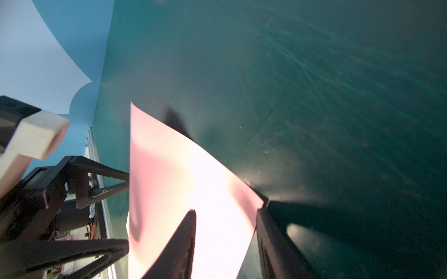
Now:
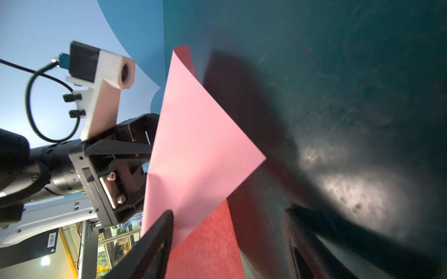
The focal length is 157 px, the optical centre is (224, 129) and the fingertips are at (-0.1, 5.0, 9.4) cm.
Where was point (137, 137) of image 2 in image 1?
[53, 197]
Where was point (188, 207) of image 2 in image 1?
out of view
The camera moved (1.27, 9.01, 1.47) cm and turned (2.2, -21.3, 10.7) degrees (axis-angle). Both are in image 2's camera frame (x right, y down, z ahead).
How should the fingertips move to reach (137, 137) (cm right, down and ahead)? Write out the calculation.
Match in image 1: (53, 197)
Lens distortion: small
Without the rotation = (53, 197) rotated by (-2.2, 21.3, -10.7) degrees = (156, 206)
Disparity in y = 206 − 137 = 69 px
Pixels from centre = 206 − 129 = 77 px
Depth = (focal length × move down − pixels from centre × move ahead) / disparity = (157 × 9.01 − 77 × 1.47) / 69 = (1414.57 − 113.19) / 69 = 1301.38 / 69 = 18.9 cm
Right of the camera = (x − centre x) × depth / focal length = (137 − 224) × 18.9 / 157 = -10.5 cm
Down from the camera = (y − centre y) × depth / focal length = (137 − 129) × 18.9 / 157 = 1.0 cm
Offset = (right, down, depth) − fingertips = (-10.5, 1.0, 18.9) − (-0.1, 5.0, 9.4) = (-10.4, -4.0, 9.5) cm
Between the fingers? no
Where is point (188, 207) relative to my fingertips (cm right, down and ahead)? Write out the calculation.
Match in image 1: out of view, so can't triangulate
Depth ≈ 9.8 cm
Right of the camera ≈ -2.3 cm
Down from the camera ≈ 4.6 cm
Offset = (right, down, depth) − fingertips = (-2.3, 4.6, 9.8) − (-0.1, 5.0, 9.4) = (-2.2, -0.4, 0.4) cm
Between the fingers? maybe
